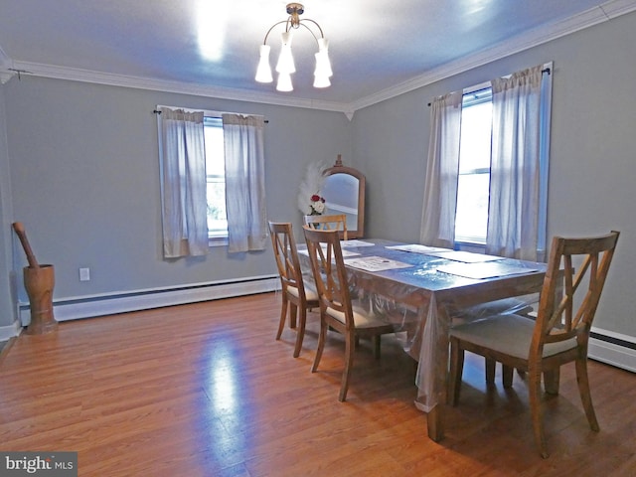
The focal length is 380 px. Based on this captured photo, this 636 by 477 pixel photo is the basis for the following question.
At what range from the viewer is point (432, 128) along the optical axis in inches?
148

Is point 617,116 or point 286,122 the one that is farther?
point 286,122

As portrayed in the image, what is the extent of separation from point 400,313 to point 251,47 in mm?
2391

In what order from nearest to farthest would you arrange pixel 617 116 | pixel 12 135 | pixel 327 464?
pixel 327 464, pixel 617 116, pixel 12 135

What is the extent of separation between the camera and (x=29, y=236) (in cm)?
349

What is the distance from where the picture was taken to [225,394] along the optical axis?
2229mm

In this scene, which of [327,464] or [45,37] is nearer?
[327,464]

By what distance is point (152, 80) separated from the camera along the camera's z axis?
3826mm

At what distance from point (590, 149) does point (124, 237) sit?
408 cm

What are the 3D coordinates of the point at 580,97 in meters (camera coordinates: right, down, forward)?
(1.83, -0.98, 2.65)

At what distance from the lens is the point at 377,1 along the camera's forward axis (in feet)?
7.72

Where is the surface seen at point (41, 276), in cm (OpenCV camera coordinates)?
(-237, 33, 326)

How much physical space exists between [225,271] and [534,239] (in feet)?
10.2

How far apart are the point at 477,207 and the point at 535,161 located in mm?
709

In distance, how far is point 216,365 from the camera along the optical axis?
8.57 ft

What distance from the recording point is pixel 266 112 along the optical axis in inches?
177

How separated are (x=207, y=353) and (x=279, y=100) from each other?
306 centimetres

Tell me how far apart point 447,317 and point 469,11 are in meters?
2.06

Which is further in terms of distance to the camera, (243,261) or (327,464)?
(243,261)

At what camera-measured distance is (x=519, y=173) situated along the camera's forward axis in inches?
117

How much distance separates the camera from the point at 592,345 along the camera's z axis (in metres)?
2.65

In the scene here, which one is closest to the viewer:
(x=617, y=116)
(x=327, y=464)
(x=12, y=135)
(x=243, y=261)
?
(x=327, y=464)

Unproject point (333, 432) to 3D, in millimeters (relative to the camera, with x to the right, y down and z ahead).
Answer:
(75, 948, 1853)
